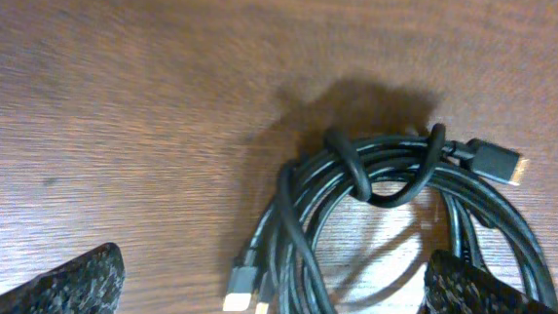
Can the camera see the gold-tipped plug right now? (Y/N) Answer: Y
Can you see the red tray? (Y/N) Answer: N
